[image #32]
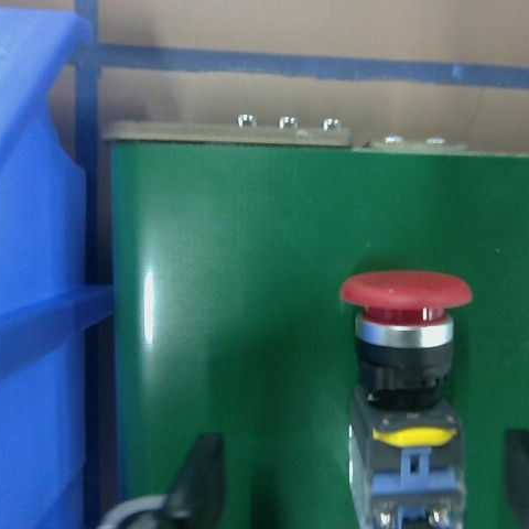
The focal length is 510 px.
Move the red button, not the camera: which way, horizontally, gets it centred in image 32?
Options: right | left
left
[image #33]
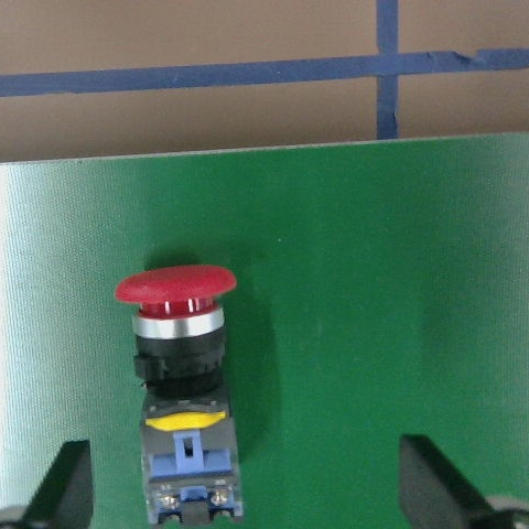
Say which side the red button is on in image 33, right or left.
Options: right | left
left
